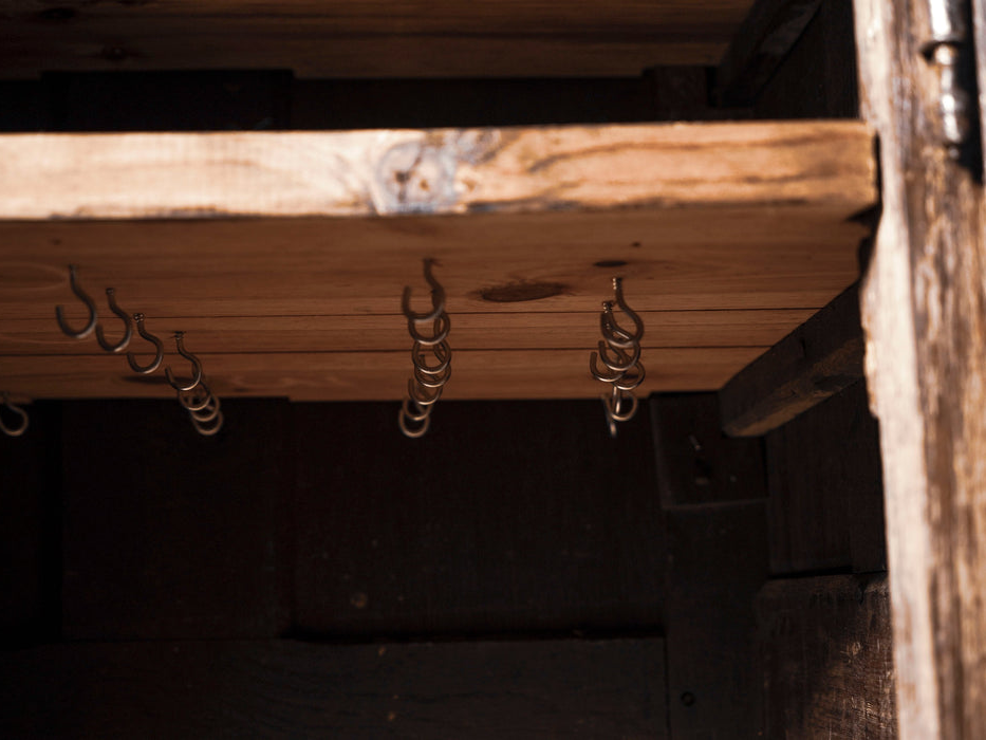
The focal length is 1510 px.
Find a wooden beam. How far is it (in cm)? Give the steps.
Position in the image: (796, 371)
Edges: (724, 430), (858, 319)
Apparent size = sqrt((858 - 724)^2 + (430 - 319)^2) = 174 px
Physical size ≈ 10.0 cm
Depth = focal length * physical size / apparent size = 1510 * 10.0 / 174 = 86.8 cm
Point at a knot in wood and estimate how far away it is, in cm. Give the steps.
Position in the image: (415, 179)
Edges: (378, 182), (453, 176)
Apparent size = sqrt((453 - 378)^2 + (182 - 176)^2) = 75 px
Physical size ≈ 3.3 cm
Depth = focal length * physical size / apparent size = 1510 * 3.3 / 75 = 66.4 cm
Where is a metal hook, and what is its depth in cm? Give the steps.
Position in the image: (84, 300)
Edges: (75, 265), (77, 338)
Apparent size = sqrt((77 - 75)^2 + (338 - 265)^2) = 73 px
Physical size ≈ 3.5 cm
Depth = focal length * physical size / apparent size = 1510 * 3.5 / 73 = 72.4 cm
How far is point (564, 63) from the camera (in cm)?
102.4
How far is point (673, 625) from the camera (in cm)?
105.4
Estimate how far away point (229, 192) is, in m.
0.659
